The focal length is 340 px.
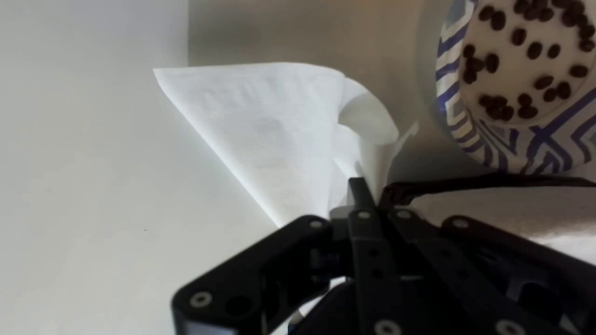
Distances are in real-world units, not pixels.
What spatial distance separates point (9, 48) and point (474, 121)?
0.288m

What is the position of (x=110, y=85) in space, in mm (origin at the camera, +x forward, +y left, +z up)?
(213, 118, 52)

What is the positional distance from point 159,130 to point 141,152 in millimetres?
20

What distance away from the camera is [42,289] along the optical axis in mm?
261

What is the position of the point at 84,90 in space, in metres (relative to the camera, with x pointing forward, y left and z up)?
(0.213, 0.134, 0.049)

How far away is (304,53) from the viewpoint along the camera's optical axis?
21.6 centimetres

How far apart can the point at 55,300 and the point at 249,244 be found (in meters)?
0.158

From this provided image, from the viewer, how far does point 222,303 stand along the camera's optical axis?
0.086 m

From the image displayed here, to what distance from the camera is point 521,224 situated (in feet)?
0.575

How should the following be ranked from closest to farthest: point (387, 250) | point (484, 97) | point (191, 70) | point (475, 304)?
point (475, 304)
point (387, 250)
point (191, 70)
point (484, 97)

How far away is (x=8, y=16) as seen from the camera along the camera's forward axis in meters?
0.195

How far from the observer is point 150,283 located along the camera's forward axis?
0.878 feet

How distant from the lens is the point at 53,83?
0.210 metres

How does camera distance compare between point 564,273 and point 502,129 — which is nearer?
point 564,273

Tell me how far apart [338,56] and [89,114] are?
6.43 inches

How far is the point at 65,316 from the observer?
27.2cm

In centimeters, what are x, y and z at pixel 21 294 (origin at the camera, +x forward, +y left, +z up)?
(26.1, 21.3, -9.6)

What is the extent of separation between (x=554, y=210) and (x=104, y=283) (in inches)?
12.07

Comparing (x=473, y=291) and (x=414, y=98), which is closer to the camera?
(x=473, y=291)

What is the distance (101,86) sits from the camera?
0.213 metres

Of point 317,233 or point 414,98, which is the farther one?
point 414,98

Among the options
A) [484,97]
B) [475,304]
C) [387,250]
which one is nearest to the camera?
[475,304]

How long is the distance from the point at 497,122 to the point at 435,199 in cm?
9.0
